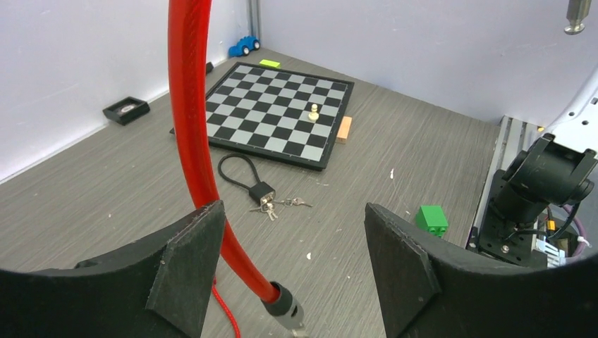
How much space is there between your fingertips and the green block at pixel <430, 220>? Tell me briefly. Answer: The separation between the fingertips and the green block at pixel <430, 220> measures 37.0 cm.
